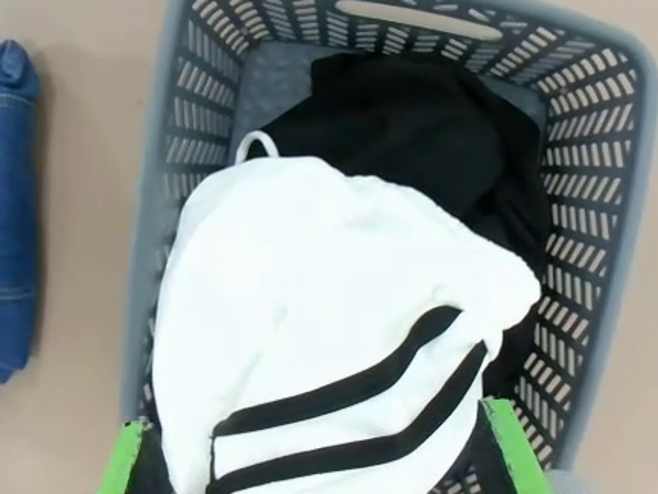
Depth estimate for pixel (22, 331), please. Reply in plain English.
I'd say 34.4 cm.
Distance from camera to pixel (329, 182): does it exceed 20 cm?
Yes.
Which of pixel (104, 226) and pixel (204, 441) is the camera farther from? Reply in plain English.
Pixel (104, 226) sits farther back.
Can you see whether pixel (418, 208) or pixel (6, 102) is farther from the camera? Reply in plain English.
That would be pixel (6, 102).
Need depth of pixel (447, 6) from the camera. Reply in plain English.
Its depth is about 23.3 cm.
